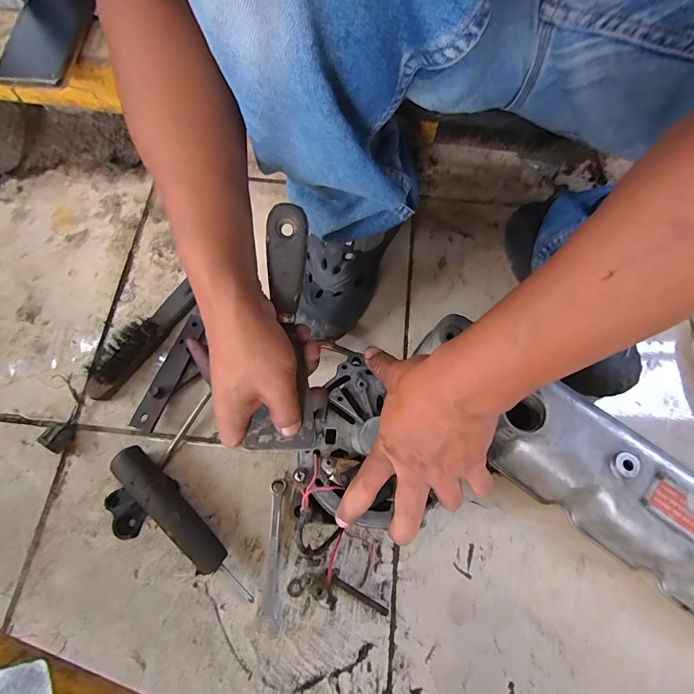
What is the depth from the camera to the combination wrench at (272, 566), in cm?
43.5
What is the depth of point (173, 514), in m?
0.413
